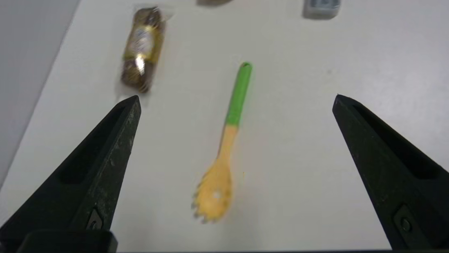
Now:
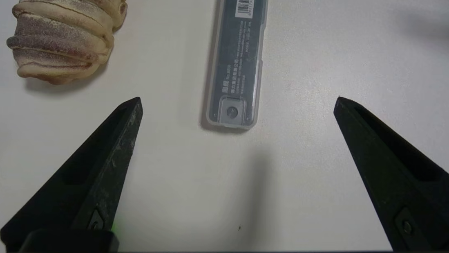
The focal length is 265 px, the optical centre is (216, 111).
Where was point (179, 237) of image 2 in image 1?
[289, 77]
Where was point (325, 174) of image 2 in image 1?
[388, 39]
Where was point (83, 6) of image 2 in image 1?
out of view
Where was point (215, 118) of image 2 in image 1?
[314, 5]
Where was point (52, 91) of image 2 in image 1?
[211, 5]
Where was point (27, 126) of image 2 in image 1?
[197, 24]
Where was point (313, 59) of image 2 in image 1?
out of view
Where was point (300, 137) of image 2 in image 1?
[370, 19]
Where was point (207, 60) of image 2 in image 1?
out of view
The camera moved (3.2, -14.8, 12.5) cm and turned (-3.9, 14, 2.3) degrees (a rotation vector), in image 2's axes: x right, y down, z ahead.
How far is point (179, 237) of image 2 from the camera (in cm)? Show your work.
Match in image 1: (289, 77)
Lens distortion: small
With the camera's turn undone = (289, 77) rotated by (3.9, -14, -2.3) degrees = (221, 58)
Shift in y = 58 - 237 = -179 px
Pixels from centre = 58 - 111 = -53 px
Depth = (focal length * move down - pixels from centre * move ahead) / shift = (265 * (-14.8) - (-53) * 12.5) / (-179) = (-3922 - (-662.5)) / (-179) = -3259.5 / (-179) = 18.2 cm
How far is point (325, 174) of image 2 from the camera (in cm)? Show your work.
Match in image 1: (388, 39)
Lens distortion: small
With the camera's turn undone = (388, 39) rotated by (3.9, -14, -2.3) degrees = (307, 24)
Shift in y = 24 - 174 = -150 px
Pixels from centre = 24 - 111 = -87 px
Depth = (focal length * move down - pixels from centre * move ahead) / shift = (265 * (-14.8) - (-87) * 12.5) / (-150) = (-3922 - (-1087.5)) / (-150) = -2834.5 / (-150) = 18.9 cm
